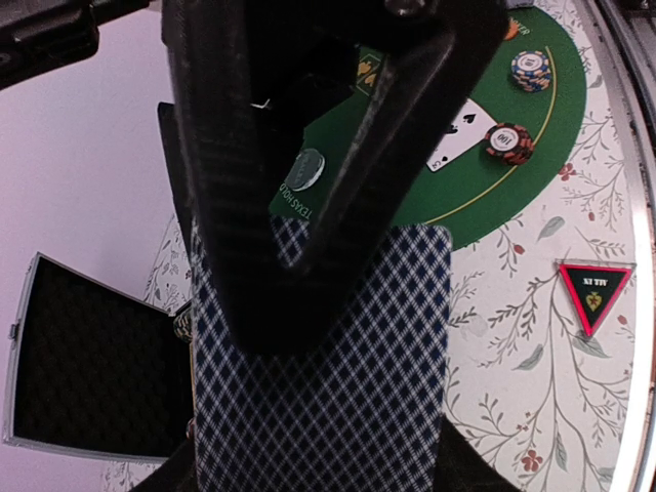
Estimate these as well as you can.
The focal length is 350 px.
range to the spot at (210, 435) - 6 cm
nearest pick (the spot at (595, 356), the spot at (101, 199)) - the spot at (595, 356)
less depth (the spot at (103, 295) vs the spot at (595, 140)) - the spot at (595, 140)
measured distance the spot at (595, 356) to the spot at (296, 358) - 24 cm
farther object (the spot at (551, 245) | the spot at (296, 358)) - the spot at (551, 245)
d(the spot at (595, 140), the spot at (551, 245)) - 11 cm
